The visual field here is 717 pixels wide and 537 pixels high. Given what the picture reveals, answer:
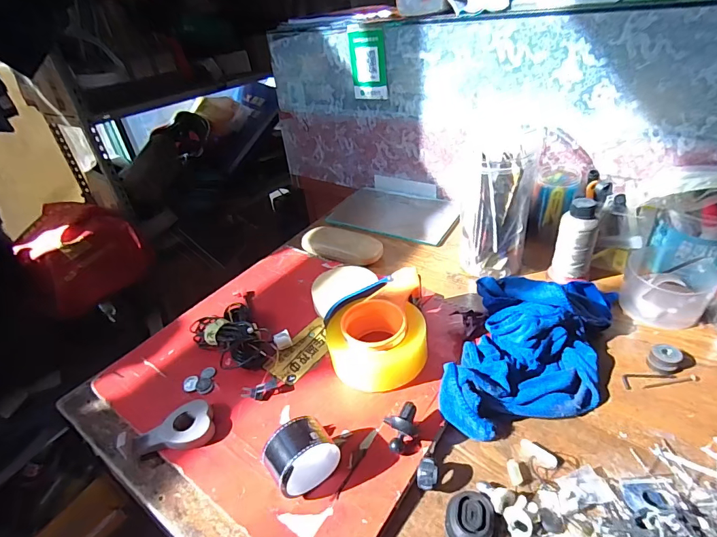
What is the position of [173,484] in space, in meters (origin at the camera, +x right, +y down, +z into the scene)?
(-0.189, 0.222, 0.413)

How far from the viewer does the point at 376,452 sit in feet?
1.352

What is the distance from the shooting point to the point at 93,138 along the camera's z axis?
1102mm

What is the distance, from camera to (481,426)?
16.33 inches

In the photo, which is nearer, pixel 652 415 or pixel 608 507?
pixel 608 507

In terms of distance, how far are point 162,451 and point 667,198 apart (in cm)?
65.4

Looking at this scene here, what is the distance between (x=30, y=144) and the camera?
4.130 feet

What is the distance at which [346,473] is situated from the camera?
0.397 meters

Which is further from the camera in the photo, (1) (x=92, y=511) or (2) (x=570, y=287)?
(1) (x=92, y=511)

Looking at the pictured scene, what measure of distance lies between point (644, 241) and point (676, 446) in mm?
295

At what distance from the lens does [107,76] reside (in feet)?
3.593

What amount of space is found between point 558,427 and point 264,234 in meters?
1.382

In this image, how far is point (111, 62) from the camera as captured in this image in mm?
1101

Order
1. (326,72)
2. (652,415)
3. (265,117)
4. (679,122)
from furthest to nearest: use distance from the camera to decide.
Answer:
(265,117) → (326,72) → (679,122) → (652,415)

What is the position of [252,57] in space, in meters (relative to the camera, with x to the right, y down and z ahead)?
(-0.382, -0.758, 1.447)

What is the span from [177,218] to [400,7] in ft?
3.104

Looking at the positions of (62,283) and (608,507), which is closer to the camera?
(608,507)

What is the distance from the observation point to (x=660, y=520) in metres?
0.334

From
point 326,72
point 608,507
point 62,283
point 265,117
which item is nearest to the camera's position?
point 608,507

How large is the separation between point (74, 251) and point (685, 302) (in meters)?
1.289

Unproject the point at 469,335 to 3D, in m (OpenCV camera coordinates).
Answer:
(0.142, 0.085, 0.514)

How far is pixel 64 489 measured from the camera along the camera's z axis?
1.035 meters

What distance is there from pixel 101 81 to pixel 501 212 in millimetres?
1117
